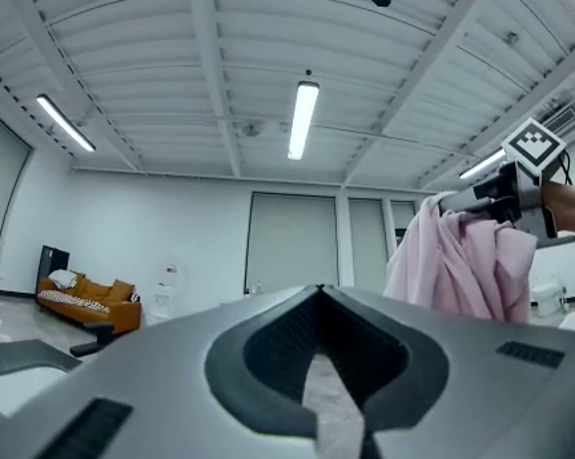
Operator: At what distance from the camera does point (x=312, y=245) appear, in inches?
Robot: 139.4
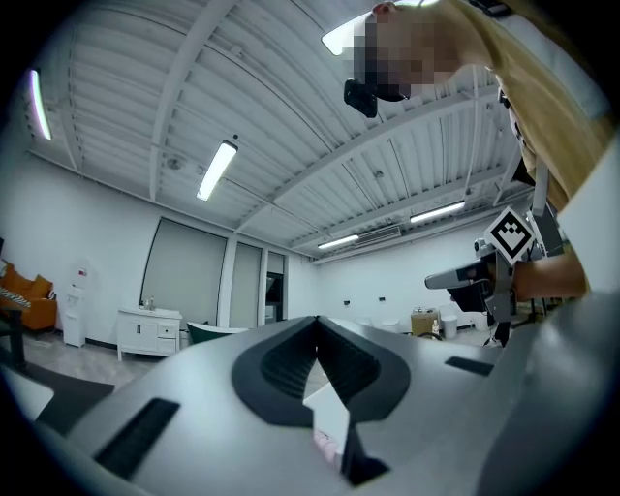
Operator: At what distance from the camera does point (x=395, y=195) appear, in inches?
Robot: 100.2
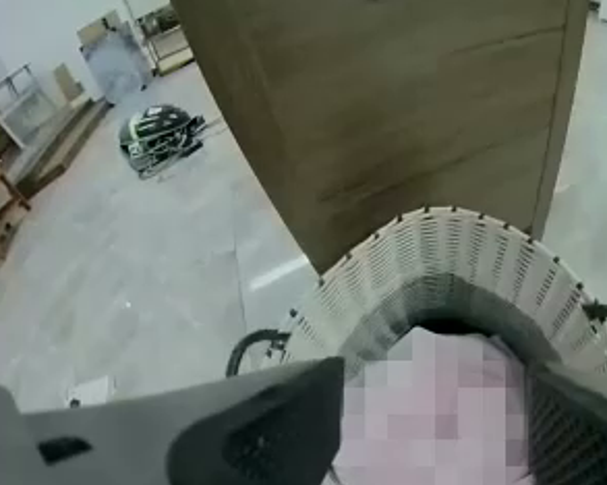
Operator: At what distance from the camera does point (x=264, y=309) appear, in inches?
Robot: 37.5
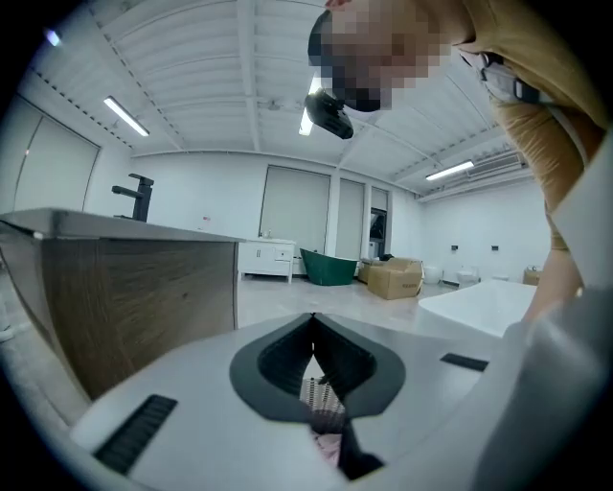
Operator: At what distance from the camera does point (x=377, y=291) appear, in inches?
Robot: 91.6
